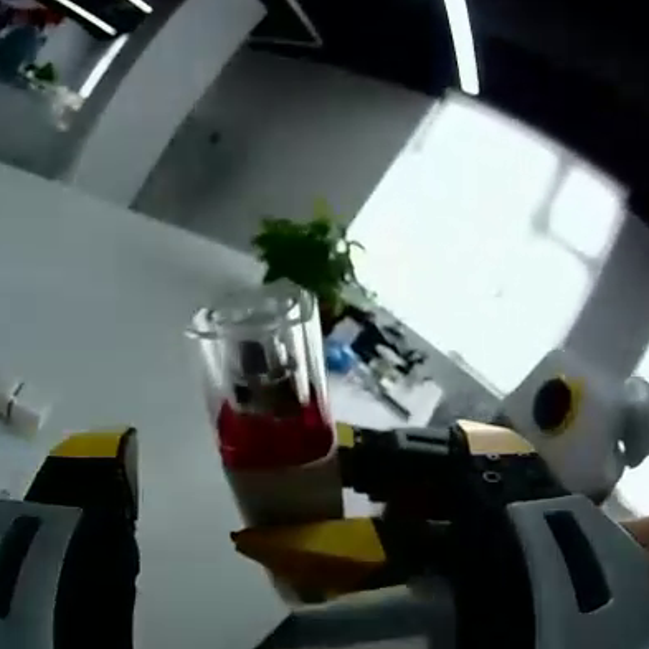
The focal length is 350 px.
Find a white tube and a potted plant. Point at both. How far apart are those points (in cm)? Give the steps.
White tube: at (4, 400), depth: about 23.7 cm
Potted plant: at (306, 255), depth: about 103.6 cm
Difference across the image: about 38.5 cm
Depth difference = 103.6 - 23.7 = 79.9 cm
Total distance = sqrt(difference across the image^2 + depth difference^2) = sqrt(38.5^2 + 79.9^2) = 88.7 cm
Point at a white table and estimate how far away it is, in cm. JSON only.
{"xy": [0, 271], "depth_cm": 41.4}
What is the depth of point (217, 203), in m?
2.976
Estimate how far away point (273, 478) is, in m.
0.096
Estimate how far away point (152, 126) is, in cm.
250.2
